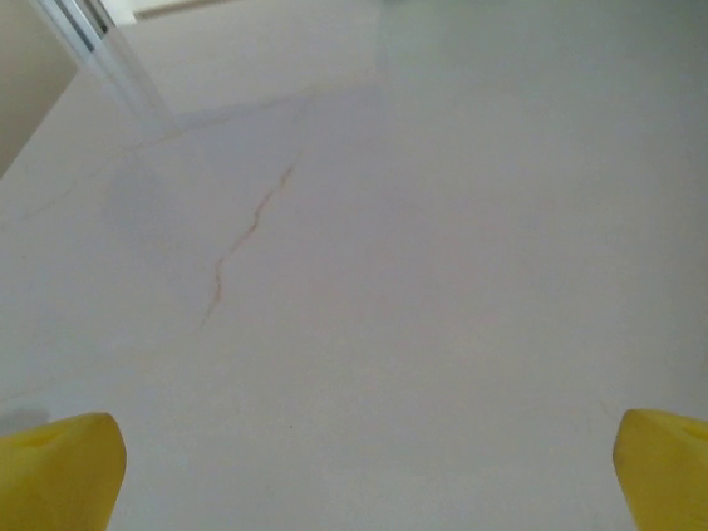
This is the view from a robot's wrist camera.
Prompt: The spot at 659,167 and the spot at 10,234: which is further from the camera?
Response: From the camera's viewpoint, the farther of the spot at 659,167 and the spot at 10,234 is the spot at 10,234.

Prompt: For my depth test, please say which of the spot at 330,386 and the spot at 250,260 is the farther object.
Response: Between the spot at 330,386 and the spot at 250,260, the object deeper in the scene is the spot at 250,260.

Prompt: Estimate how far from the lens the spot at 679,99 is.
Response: The spot at 679,99 has a depth from the camera of 21.6 cm.

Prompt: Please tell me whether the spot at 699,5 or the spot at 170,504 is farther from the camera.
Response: Of the spot at 699,5 and the spot at 170,504, the one farther from the camera is the spot at 699,5.

